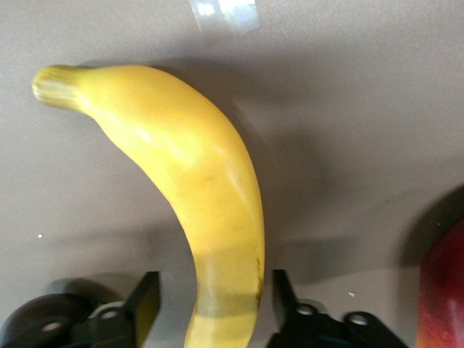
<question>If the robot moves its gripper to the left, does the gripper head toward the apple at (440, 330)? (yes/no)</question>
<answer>no</answer>
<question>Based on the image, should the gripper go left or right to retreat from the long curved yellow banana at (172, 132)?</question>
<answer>right</answer>
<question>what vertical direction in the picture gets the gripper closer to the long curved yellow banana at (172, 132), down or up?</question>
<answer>up</answer>
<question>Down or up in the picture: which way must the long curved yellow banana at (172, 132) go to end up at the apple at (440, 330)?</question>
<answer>down</answer>
